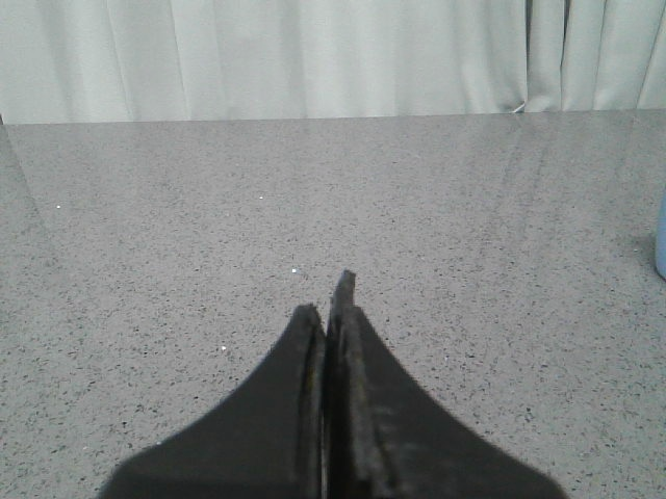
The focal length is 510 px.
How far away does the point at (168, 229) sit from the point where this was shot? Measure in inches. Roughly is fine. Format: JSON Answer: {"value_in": 20}
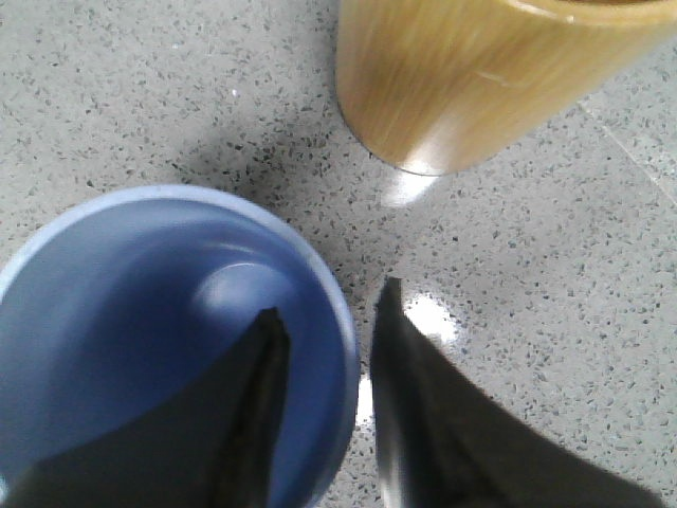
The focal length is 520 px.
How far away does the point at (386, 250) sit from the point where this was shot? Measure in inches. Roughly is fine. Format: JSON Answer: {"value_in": 8}
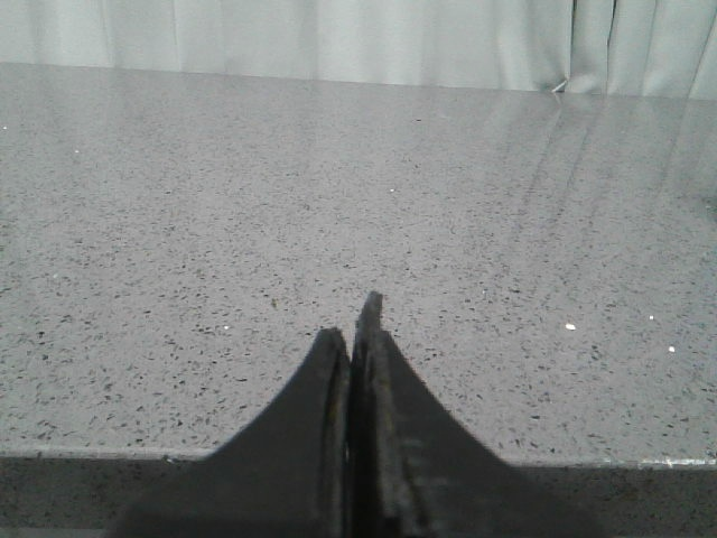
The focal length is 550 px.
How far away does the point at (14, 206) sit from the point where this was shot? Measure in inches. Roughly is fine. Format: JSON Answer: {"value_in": 14}
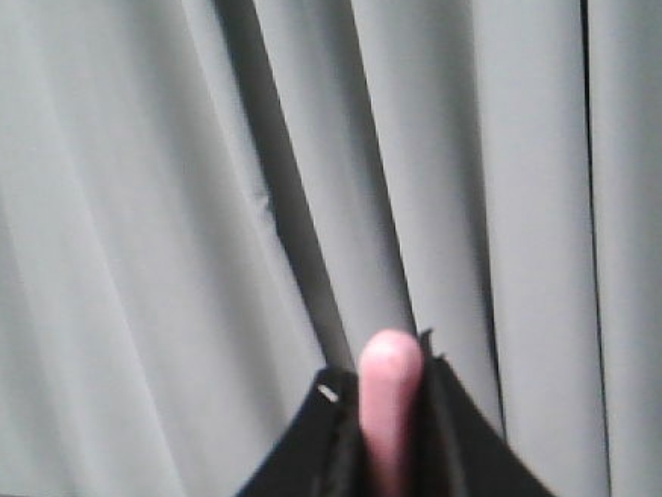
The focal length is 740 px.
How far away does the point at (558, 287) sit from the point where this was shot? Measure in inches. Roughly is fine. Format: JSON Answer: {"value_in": 21}
